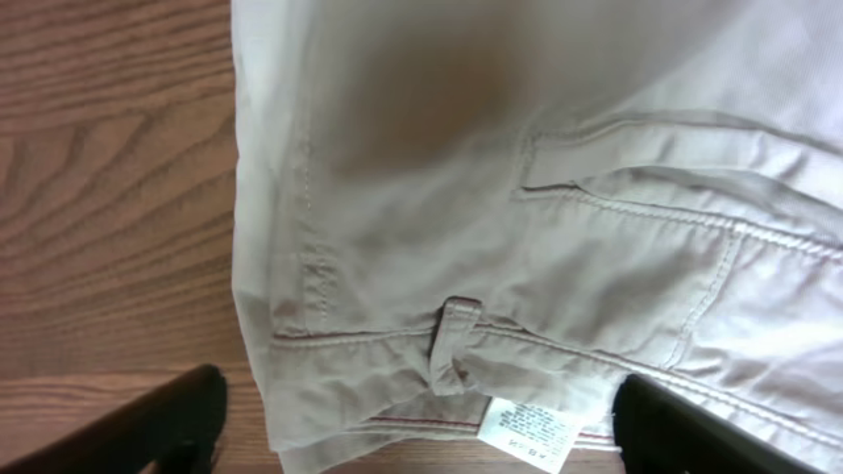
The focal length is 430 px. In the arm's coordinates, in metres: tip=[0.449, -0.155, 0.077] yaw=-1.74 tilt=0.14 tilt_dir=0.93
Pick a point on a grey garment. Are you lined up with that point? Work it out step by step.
Grey garment: at (555, 159)
Where the gripper would land: (444, 257)
Error right in the image ≈ 0.037 m
Error up in the image ≈ 0.037 m
Image right, in the arm's axes = (cos(yaw), sin(yaw)) = (cos(-1.74), sin(-1.74)) = (-0.168, -0.986)
Image up, in the arm's axes = (-sin(yaw), cos(yaw)) = (0.986, -0.168)
Move = error right × image right + error up × image up = 0.037 × (-0.168, -0.986) + 0.037 × (0.986, -0.168) = (0.030, -0.043) m
Goal = tip + move = (0.449, -0.155) + (0.030, -0.043) = (0.479, -0.198) m
Distance to move = √(0.030² + (-0.043)²) = 0.052 m
Lined up (within 0.02 m)? 0.052 ≥ 0.02, so no
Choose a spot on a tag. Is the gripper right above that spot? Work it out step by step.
Tag: at (531, 432)
Where the gripper would land: (444, 257)
Error right in the image ≈ 0.043 m
Error up in the image ≈ -0.091 m
Image right, in the arm's axes = (cos(yaw), sin(yaw)) = (cos(-1.74), sin(-1.74)) = (-0.168, -0.986)
Image up, in the arm's axes = (-sin(yaw), cos(yaw)) = (0.986, -0.168)
Move = error right × image right + error up × image up = 0.043 × (-0.168, -0.986) + (-0.091) × (0.986, -0.168) = (-0.097, -0.027) m
Goal = tip + move = (0.449, -0.155) + (-0.097, -0.027) = (0.352, -0.182) m
Distance to move = √((-0.097)² + (-0.027)²) = 0.101 m
Lined up (within 0.02 m)? 0.101 ≥ 0.02, so no
